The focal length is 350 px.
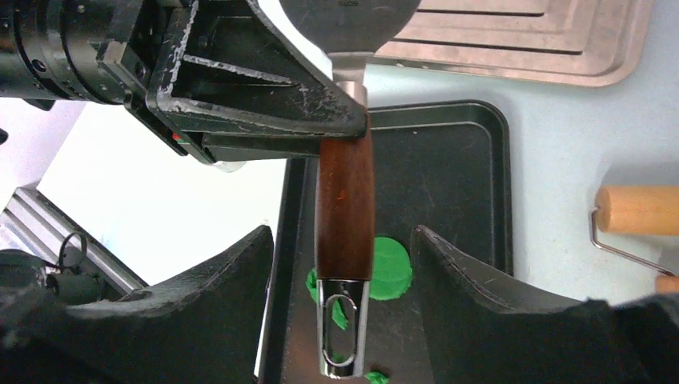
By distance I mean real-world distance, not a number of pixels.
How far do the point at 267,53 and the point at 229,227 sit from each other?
12.88 inches

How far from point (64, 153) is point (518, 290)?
759 millimetres

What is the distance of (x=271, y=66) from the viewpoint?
0.153 meters

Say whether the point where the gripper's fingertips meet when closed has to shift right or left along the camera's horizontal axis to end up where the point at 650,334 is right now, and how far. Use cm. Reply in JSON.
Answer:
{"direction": "right", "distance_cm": 3.4}

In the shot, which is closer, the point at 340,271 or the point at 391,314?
the point at 340,271

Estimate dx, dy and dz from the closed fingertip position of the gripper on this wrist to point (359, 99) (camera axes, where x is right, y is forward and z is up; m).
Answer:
(0.008, 0.011, 0.061)

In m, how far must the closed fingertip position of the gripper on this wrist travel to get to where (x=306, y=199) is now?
0.269

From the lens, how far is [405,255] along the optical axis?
1.160 feet

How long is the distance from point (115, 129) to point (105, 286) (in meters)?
0.262

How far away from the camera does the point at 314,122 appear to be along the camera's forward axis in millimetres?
143

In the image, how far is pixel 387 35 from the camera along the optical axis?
0.181 metres

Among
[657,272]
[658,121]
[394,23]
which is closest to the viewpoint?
[394,23]

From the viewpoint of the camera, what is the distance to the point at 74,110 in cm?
63.4

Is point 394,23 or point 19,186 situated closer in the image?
point 394,23

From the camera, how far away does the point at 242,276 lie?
10.8 centimetres

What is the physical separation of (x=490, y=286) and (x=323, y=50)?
14.7 cm

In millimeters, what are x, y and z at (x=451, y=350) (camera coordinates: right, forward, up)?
(30, 95, -44)

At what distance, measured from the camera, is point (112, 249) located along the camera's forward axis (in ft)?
1.655

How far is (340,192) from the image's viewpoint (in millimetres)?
138

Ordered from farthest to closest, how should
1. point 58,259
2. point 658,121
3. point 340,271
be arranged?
point 58,259, point 658,121, point 340,271

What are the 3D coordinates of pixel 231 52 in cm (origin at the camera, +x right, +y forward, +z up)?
(-5.0, 15.5, 6.4)

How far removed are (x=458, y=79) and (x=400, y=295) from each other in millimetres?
247

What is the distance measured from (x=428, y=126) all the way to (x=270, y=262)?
0.947 feet

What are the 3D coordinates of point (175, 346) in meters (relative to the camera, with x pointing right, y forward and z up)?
(-0.032, 0.066, -0.030)

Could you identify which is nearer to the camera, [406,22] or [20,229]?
[406,22]

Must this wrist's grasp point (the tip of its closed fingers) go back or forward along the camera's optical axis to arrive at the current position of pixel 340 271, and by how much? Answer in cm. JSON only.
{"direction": "back", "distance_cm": 1.9}

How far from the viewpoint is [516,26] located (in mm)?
382
